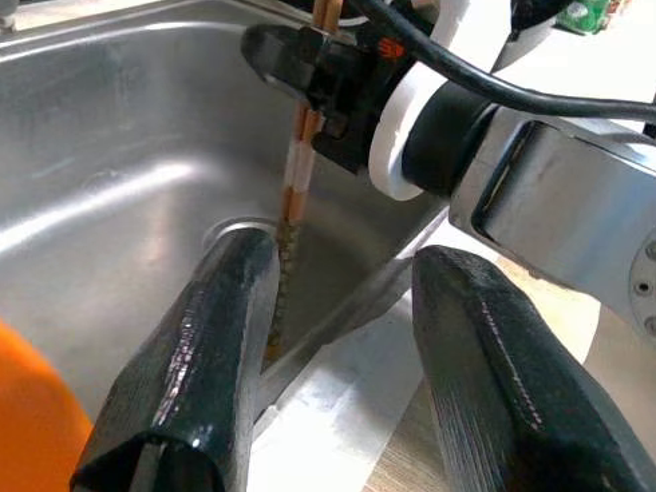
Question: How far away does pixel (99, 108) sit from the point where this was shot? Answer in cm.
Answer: 53.3 cm.

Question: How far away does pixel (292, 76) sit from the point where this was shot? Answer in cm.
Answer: 22.2 cm.

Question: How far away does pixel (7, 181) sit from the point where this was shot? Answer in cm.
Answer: 47.8 cm.

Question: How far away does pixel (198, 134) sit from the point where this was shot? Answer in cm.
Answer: 63.7 cm.

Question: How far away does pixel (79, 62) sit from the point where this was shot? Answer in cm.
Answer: 49.1 cm.

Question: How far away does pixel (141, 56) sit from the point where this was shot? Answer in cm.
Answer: 54.3 cm.

